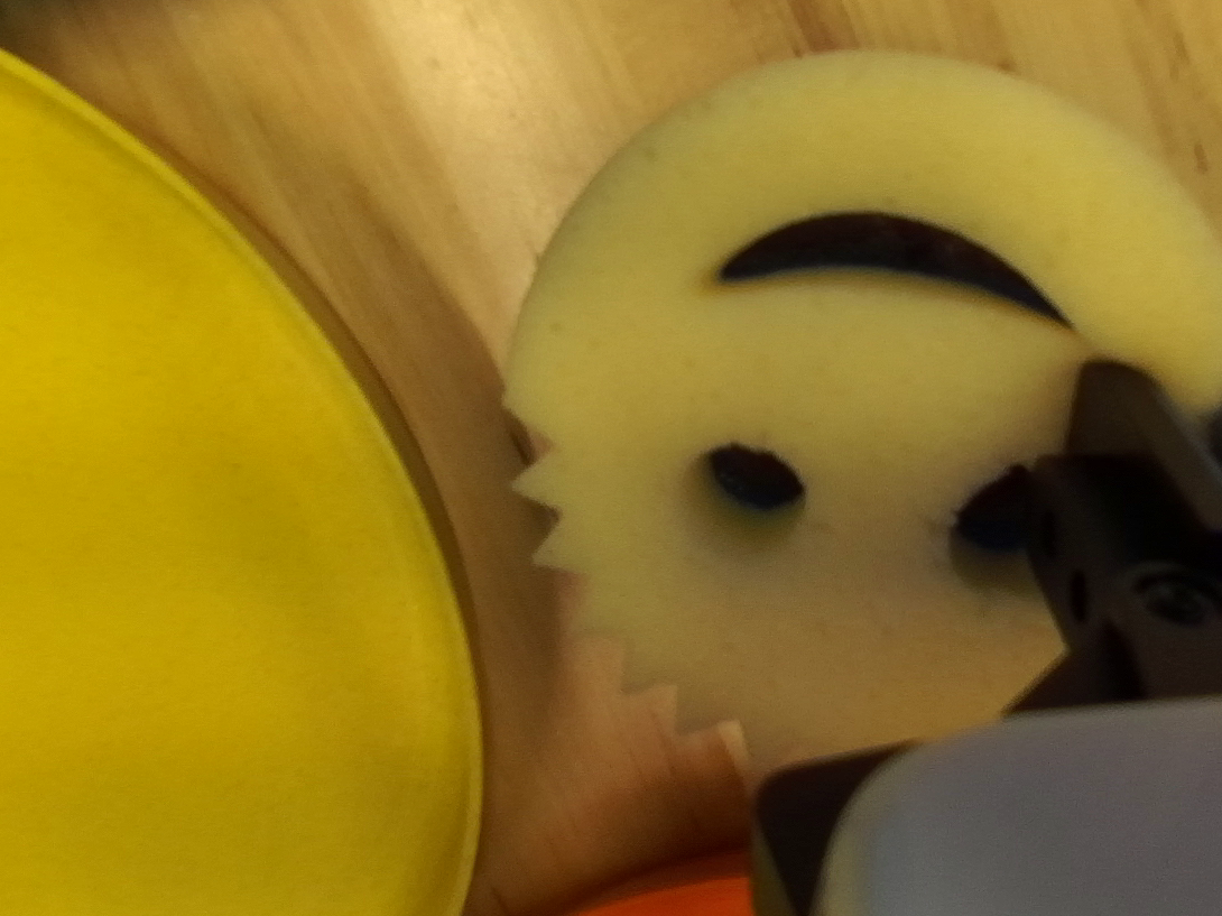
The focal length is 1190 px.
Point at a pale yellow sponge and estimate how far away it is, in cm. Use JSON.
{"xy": [822, 387], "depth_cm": 15.1}
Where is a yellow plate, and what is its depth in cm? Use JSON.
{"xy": [45, 774], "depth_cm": 26.8}
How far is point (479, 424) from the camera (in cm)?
21.7
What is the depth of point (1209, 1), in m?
0.166
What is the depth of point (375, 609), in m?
0.232
